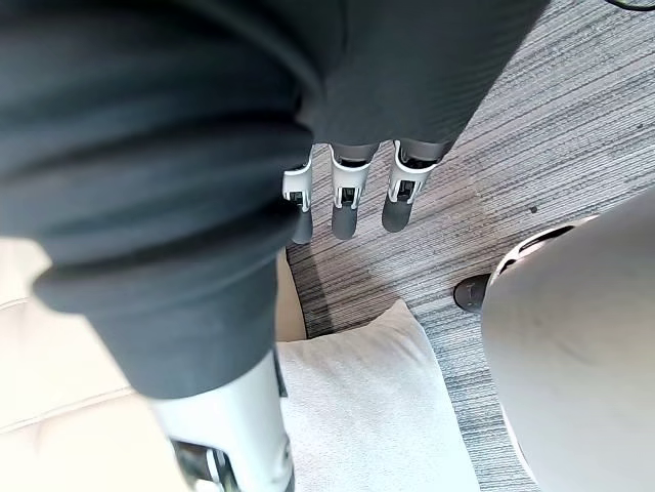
[request] closer to camera: pixel (455, 83) or pixel (624, 22)?
[reply] Pixel (455, 83).
[request] Say the depth of pixel (524, 227).
[reply] About 19.0 in.
[request] Find the distance between pixel (501, 36) and the camera.
[reply] About 2.6 in.
[request] How far away from the viewer does pixel (467, 467) sit?
[reply] About 17.2 in.
[request] Does pixel (245, 274) fall at a range of less than 2 in from the camera? Write 1 for yes and 0 for no.
[reply] 0
[request] how far away is pixel (524, 227) from pixel (501, 36)
[reply] About 19.7 in.
[request] i need the depth for pixel (520, 22)
[reply] About 2.5 in.
